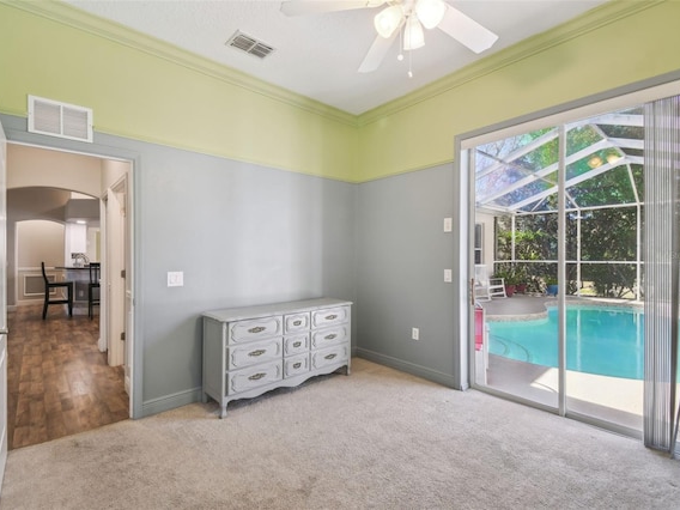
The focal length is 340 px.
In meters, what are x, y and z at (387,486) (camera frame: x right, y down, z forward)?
(0.27, 1.34, 1.98)

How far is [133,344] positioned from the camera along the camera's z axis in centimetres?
273

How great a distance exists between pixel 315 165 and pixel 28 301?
9704 mm

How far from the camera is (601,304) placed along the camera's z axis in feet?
9.30

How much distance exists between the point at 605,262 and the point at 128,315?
13.3 ft

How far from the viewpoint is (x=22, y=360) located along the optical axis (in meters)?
4.17

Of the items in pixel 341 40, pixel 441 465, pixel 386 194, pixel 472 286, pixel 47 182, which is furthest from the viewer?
pixel 47 182

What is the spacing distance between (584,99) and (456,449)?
2749 millimetres

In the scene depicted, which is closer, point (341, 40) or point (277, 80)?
point (341, 40)

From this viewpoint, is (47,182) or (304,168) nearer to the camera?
(304,168)

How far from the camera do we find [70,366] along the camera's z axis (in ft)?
13.0

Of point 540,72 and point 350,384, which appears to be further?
point 350,384

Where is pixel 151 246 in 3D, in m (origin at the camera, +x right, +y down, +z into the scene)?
(-1.58, -0.08, 2.78)

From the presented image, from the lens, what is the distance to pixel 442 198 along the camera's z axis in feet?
11.6

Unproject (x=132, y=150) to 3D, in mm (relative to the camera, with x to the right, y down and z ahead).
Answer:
(-1689, -849, 2688)

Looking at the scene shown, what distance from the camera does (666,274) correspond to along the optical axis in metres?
2.35

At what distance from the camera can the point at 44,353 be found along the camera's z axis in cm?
448

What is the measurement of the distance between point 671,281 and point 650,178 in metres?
0.71

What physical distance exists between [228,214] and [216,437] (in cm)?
192

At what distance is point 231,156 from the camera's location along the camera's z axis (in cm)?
329

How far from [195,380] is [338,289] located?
1.93 metres

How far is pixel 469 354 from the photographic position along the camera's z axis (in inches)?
135

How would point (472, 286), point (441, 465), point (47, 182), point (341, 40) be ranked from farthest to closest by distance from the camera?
1. point (47, 182)
2. point (472, 286)
3. point (341, 40)
4. point (441, 465)
